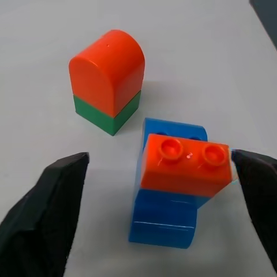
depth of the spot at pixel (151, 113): 0.16 metres
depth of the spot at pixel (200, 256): 0.12 metres
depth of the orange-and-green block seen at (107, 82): 0.12 metres
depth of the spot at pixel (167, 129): 0.13 metres
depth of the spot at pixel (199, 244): 0.12 metres
